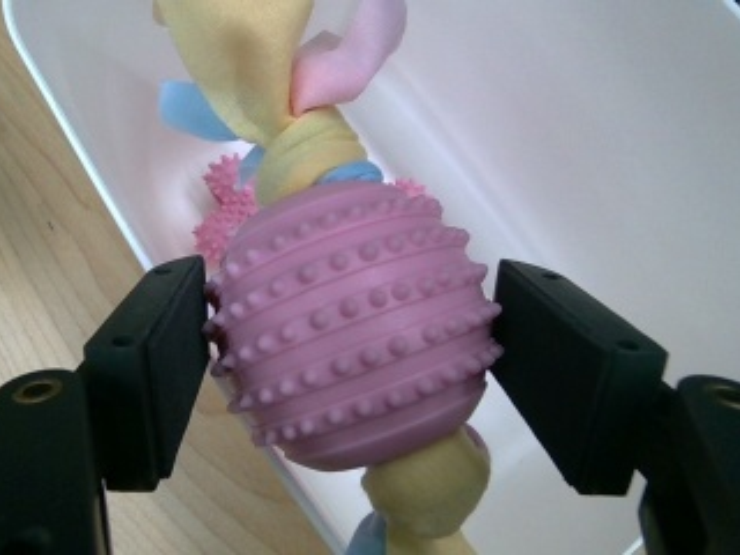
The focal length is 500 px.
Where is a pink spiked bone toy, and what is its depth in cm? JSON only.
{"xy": [348, 327], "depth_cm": 8.0}
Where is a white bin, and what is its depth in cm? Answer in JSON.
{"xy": [590, 121], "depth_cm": 20.6}
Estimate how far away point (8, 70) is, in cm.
28.1
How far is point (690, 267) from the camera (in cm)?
20.2
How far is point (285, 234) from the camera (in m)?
0.087
